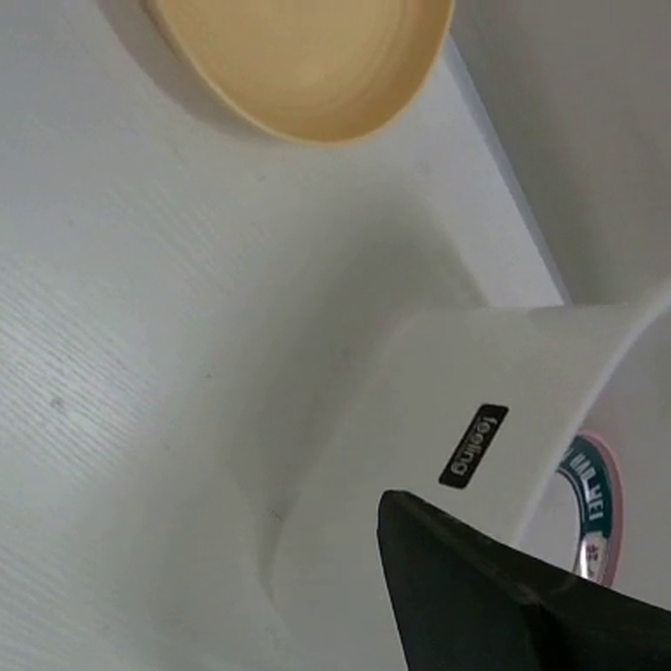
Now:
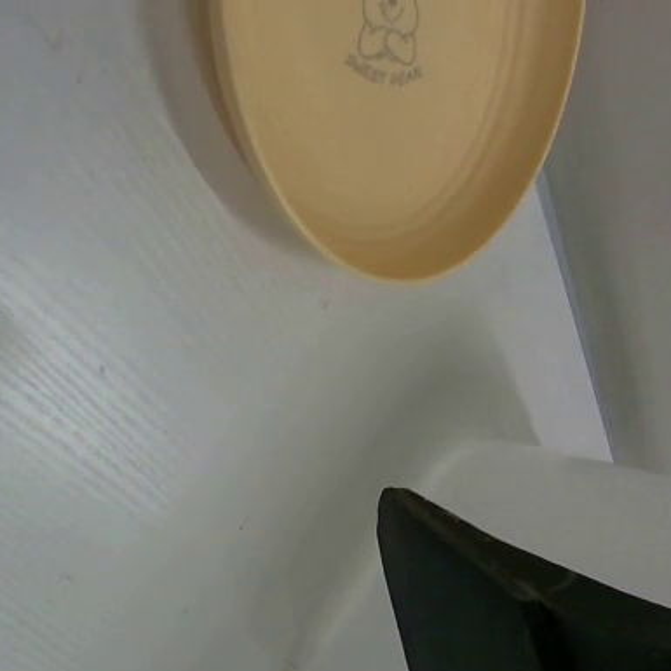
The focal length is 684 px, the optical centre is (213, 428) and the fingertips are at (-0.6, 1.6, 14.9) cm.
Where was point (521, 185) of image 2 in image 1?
[434, 46]
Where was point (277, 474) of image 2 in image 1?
[242, 324]
